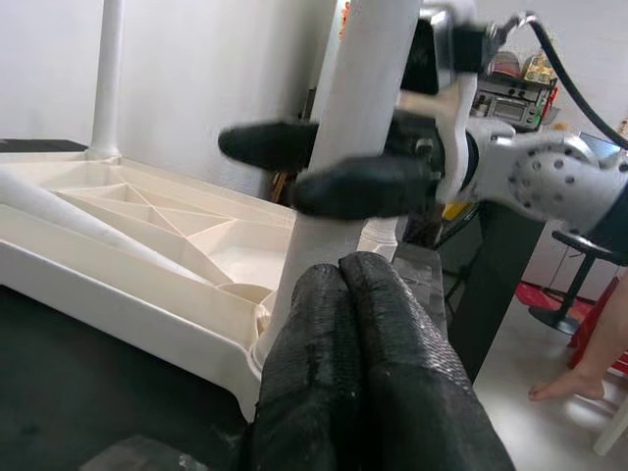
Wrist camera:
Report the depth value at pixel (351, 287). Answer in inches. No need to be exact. about 3 in
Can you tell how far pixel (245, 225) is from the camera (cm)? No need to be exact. about 45 cm
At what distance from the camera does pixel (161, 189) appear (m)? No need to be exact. about 0.54 m
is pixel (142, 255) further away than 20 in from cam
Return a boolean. false
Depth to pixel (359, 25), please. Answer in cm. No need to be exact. about 17 cm
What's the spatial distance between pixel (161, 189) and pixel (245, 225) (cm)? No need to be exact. about 17 cm
